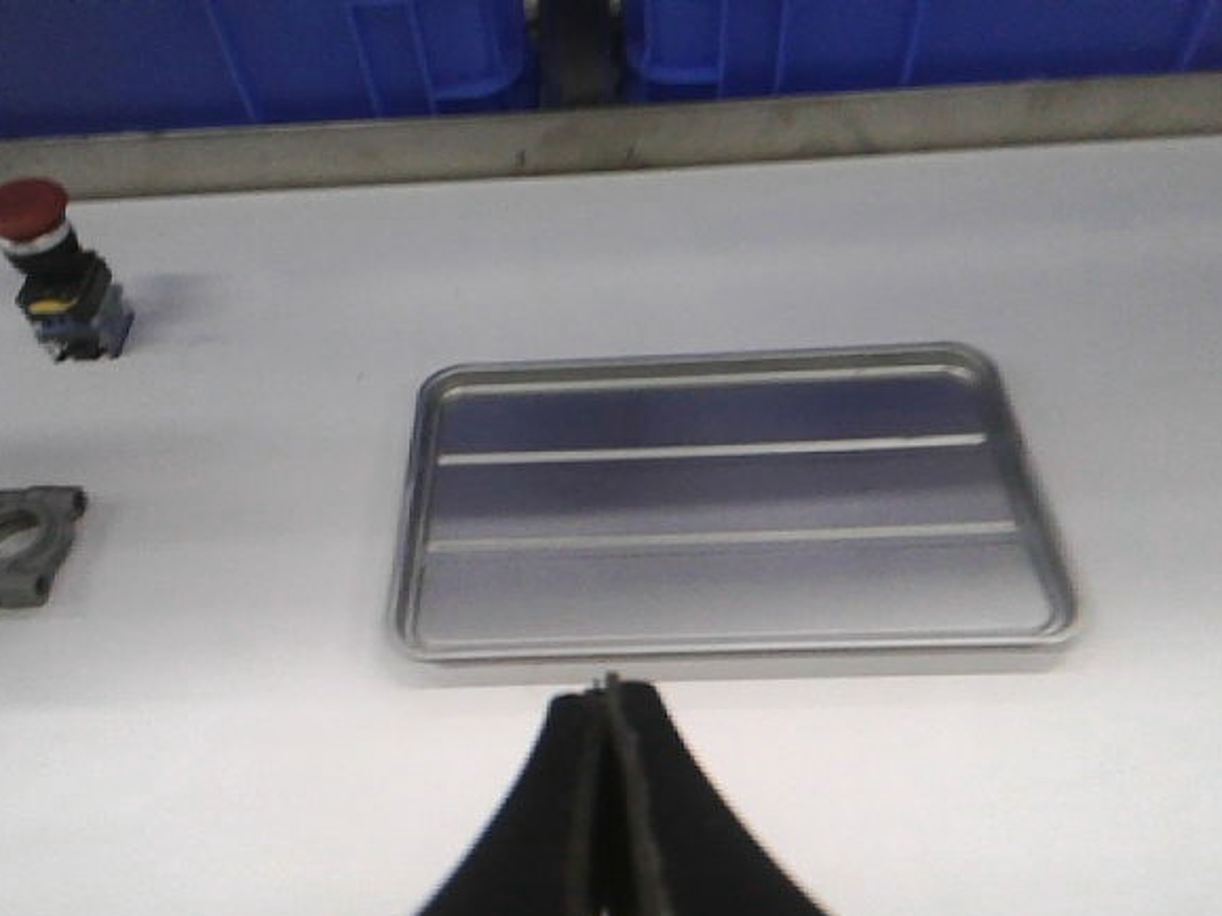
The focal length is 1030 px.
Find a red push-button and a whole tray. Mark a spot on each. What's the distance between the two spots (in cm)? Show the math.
Red push-button: pixel (45, 262), depth ≈ 42.6 cm
Whole tray: pixel (731, 509), depth ≈ 38.1 cm
Offset across the image ≈ 29.3 cm
Depth offset = 42.6 - 38.1 = 4.5 cm
Distance = √(offset across the image² + depth offset²) = √(29.3² + 4.5²) = 29.6 cm
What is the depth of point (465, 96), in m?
0.505
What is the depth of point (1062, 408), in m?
0.404
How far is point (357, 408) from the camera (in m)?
0.431
